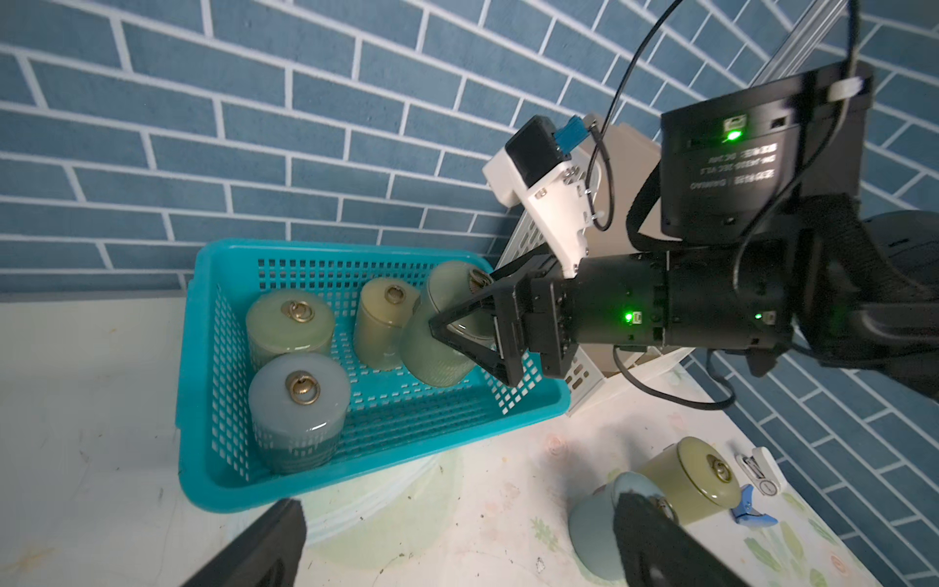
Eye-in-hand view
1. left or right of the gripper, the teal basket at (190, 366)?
I'd say left.
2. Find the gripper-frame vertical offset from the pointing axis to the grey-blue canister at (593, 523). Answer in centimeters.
It's 25 centimeters down in the gripper's frame.
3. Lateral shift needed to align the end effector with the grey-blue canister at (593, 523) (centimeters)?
Best guess: 14 centimeters to the right.
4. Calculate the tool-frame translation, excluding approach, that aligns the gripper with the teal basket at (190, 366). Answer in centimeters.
Go 21 centimeters to the left and 6 centimeters down.
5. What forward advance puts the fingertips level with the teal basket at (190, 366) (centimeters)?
15 centimeters in the pointing direction.
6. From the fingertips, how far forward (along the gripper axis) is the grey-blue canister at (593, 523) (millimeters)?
154 millimeters ahead.
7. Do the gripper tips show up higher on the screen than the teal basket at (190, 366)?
No.
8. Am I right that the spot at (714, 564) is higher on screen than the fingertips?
No.
